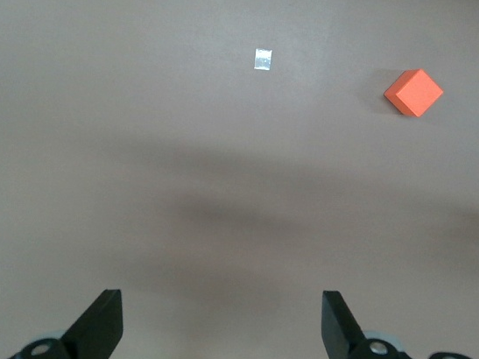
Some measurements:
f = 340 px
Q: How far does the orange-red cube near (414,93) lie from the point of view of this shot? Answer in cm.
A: roughly 48.5 cm
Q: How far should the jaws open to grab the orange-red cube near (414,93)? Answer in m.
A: roughly 0.063 m
